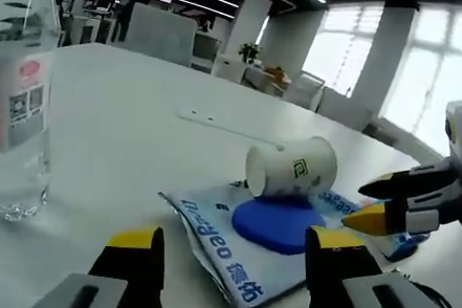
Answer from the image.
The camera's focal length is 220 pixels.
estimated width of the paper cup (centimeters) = 5.4
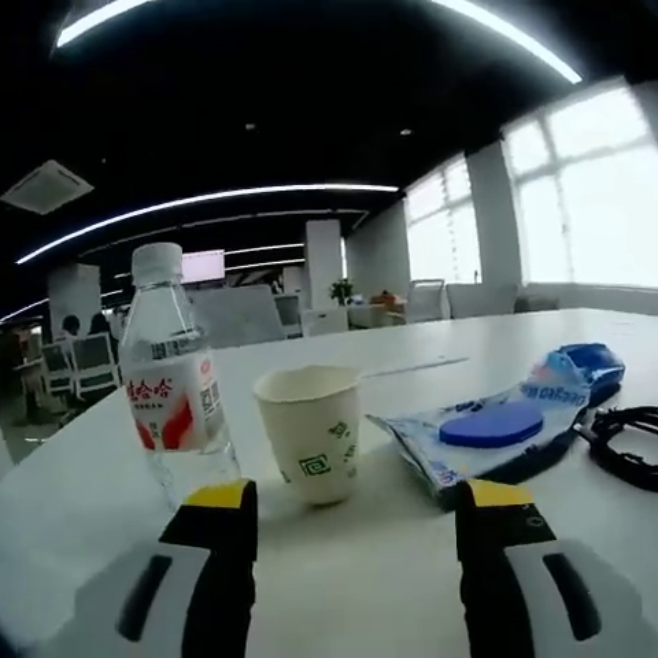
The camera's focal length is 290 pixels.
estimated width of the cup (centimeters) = 5.4
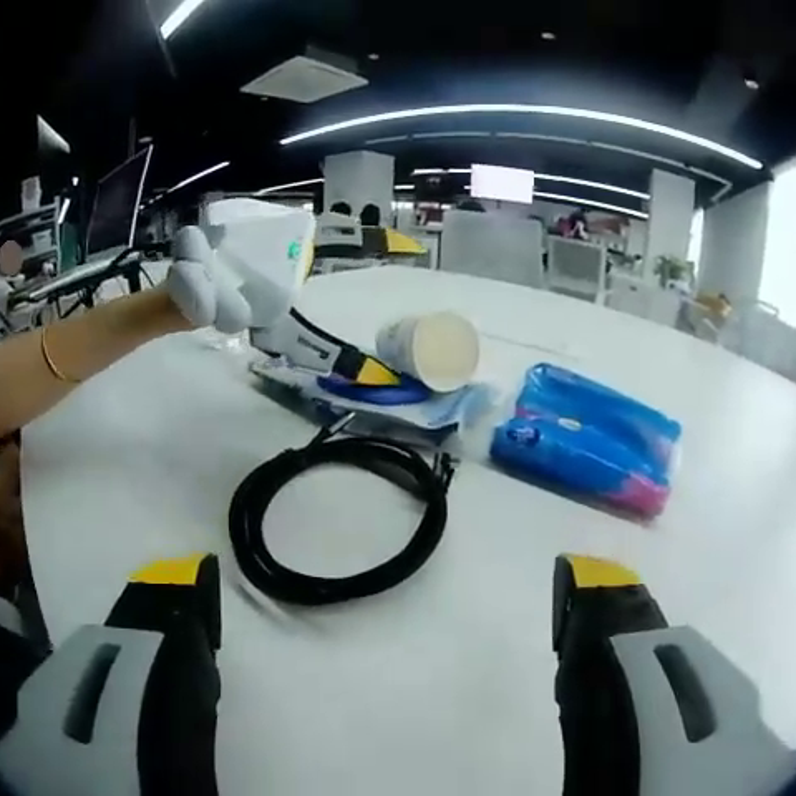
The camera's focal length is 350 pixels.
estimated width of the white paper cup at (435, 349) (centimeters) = 6.0
